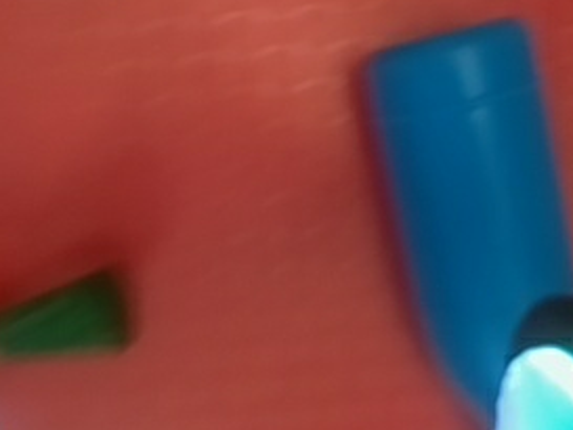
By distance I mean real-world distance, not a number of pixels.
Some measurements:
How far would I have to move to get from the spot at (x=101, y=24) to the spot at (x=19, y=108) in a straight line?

0.027 m

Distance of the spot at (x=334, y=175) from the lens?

0.160 m

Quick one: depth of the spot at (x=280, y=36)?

0.153 m

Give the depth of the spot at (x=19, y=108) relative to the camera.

0.153 m

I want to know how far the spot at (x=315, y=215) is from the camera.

0.161 m

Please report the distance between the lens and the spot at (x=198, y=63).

0.153 m

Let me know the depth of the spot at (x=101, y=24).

0.150 m

